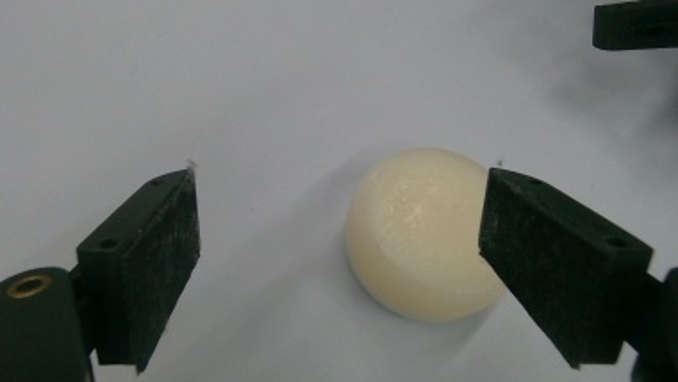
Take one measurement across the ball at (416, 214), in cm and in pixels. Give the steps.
Actual size: about 6.3 cm
Opposite edges: (407, 150), (431, 317)
Apparent size = sqrt((431 - 407)^2 + (317 - 150)^2) = 169 px
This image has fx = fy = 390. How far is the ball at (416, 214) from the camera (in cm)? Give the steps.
Depth = focal length * actual size / apparent size = 390 * 6.3 / 169 = 14.5 cm
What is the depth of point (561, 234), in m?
0.072
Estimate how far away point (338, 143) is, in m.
0.200
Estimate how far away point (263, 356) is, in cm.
14.3
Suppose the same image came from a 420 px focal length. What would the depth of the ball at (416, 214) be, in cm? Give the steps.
Depth = focal length * actual size / apparent size = 420 * 6.3 / 169 = 15.7 cm
